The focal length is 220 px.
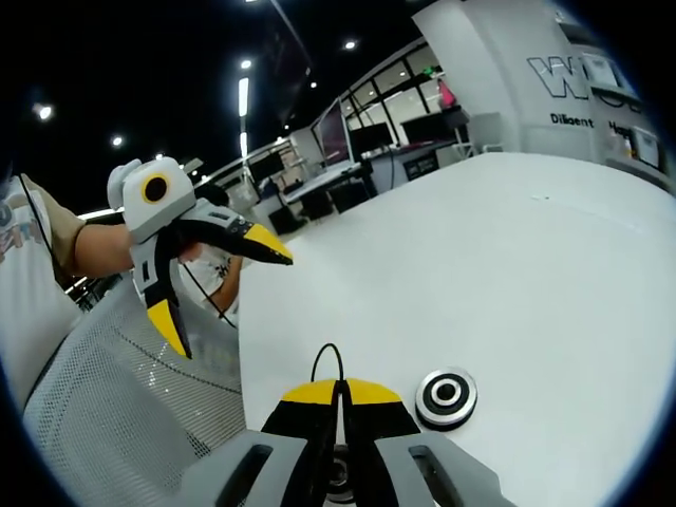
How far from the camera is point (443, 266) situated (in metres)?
0.258

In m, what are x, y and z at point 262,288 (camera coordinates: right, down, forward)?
(-0.148, 0.042, 0.403)

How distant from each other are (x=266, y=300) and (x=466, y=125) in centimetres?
235.9

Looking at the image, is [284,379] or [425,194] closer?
[284,379]

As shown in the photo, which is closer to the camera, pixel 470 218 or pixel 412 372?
pixel 412 372

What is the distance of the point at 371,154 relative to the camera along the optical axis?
2.148 meters

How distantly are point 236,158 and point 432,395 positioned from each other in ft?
16.611

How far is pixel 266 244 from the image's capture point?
17.1 centimetres

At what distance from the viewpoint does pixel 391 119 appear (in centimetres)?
298.9

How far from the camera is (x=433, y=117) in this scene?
6.542 ft

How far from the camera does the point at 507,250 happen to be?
22.7 cm

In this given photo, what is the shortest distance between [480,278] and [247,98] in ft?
10.564

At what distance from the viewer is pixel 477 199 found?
1.281ft

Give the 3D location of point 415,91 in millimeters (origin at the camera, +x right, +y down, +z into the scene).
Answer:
(1054, -2479, 2298)

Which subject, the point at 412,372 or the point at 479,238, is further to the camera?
the point at 479,238

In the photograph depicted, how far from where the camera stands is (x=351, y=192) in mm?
2286

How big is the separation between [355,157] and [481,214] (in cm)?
44.6
